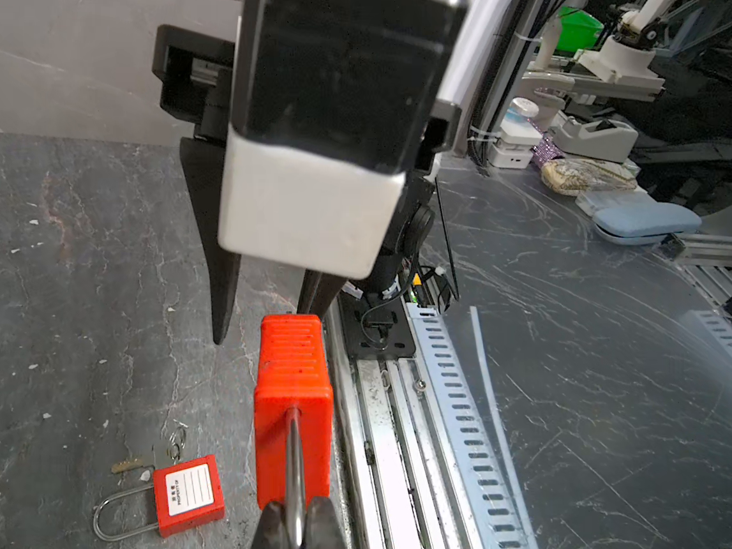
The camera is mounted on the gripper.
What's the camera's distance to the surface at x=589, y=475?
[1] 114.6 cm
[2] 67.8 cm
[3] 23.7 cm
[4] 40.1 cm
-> [4] 40.1 cm
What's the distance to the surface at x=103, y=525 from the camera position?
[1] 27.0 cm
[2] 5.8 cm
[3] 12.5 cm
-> [1] 27.0 cm
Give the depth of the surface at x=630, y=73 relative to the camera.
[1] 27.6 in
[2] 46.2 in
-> [2] 46.2 in
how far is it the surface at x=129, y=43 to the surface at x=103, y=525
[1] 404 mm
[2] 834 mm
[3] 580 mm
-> [3] 580 mm
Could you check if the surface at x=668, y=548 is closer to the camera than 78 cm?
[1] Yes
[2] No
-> [1] Yes
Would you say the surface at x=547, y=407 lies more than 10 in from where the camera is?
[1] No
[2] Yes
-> [2] Yes
